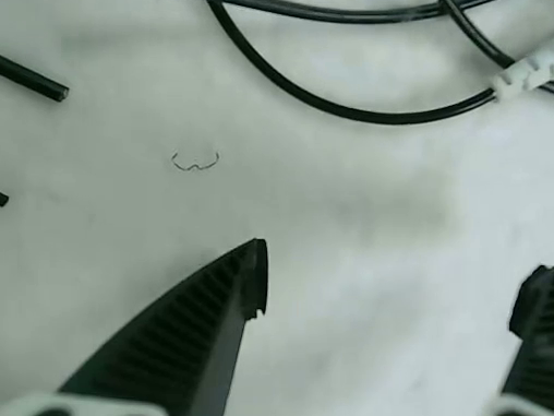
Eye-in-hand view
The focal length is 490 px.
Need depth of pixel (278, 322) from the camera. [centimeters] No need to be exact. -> Estimated at 14cm.
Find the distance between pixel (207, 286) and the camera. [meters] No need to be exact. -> About 0.11m.
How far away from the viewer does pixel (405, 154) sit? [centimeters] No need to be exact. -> Maybe 14cm.
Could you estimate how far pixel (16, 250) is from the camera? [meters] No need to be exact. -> It's about 0.14m away.
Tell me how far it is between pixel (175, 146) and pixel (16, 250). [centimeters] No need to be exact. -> My estimate is 5cm.
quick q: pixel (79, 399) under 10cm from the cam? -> yes
